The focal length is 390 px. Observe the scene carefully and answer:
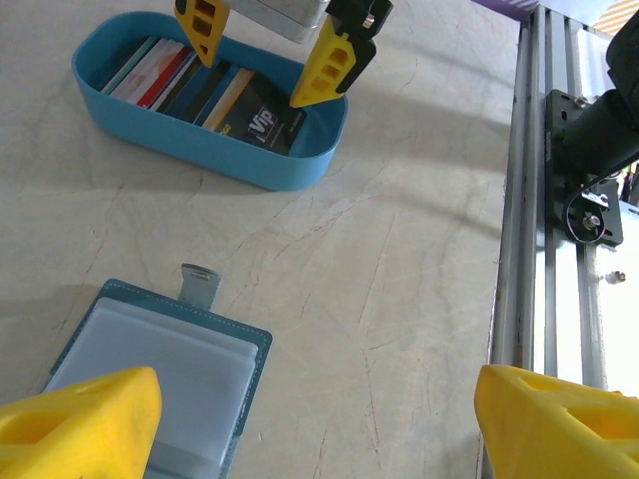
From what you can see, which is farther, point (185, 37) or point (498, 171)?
point (498, 171)

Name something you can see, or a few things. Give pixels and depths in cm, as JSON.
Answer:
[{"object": "open teal card holder", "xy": [161, 364], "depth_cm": 21.0}]

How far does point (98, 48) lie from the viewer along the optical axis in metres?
0.280

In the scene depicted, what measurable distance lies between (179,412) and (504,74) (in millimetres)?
481

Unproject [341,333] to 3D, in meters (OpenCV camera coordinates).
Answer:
(0.018, 0.060, 0.253)

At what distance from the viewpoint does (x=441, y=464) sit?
227mm

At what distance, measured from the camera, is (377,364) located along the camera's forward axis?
24.8 cm

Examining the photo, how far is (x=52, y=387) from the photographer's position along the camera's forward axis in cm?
19.3

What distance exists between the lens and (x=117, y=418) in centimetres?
7.5

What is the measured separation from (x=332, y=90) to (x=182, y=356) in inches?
7.17

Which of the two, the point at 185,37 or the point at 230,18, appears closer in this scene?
the point at 185,37

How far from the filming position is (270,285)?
258 millimetres

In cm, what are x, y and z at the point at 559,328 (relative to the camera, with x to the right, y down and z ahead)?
(18.6, 6.7, 29.5)

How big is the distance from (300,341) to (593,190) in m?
0.315

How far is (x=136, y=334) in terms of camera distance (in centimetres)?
21.5

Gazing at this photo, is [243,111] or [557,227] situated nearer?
[243,111]

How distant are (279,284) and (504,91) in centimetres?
35.6

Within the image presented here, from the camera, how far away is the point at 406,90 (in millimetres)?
395
